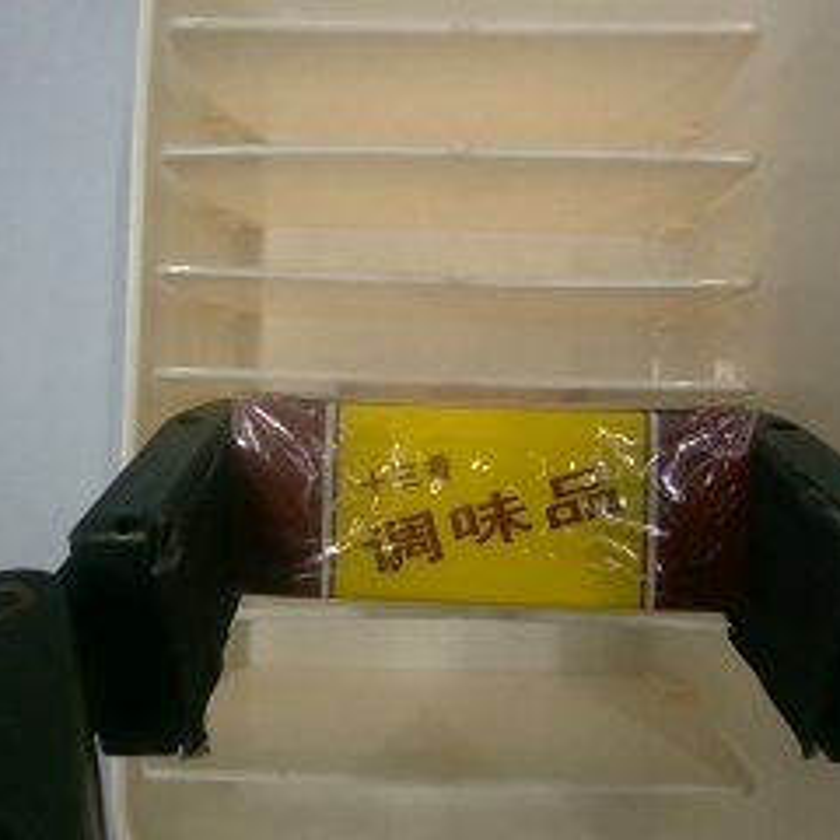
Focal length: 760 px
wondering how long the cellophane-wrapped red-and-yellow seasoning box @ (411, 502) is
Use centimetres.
The true length of the cellophane-wrapped red-and-yellow seasoning box @ (411, 502), not its pixel size, is 5.5 centimetres.
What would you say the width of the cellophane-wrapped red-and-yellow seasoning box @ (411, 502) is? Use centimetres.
Side to side, the width of the cellophane-wrapped red-and-yellow seasoning box @ (411, 502) is about 2.1 centimetres.
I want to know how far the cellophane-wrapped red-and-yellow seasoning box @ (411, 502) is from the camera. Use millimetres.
From the lens, the cellophane-wrapped red-and-yellow seasoning box @ (411, 502) is about 79 millimetres away.
